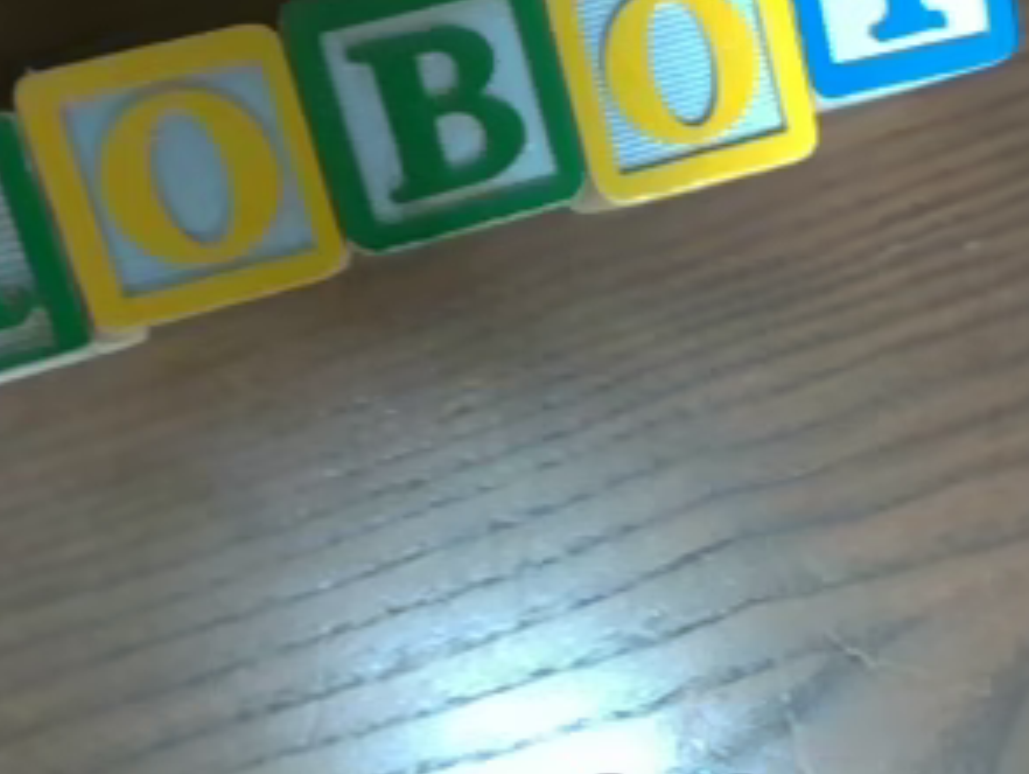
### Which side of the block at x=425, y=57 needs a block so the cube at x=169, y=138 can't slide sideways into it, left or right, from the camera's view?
Left.

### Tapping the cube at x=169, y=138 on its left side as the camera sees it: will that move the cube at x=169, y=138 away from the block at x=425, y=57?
No.

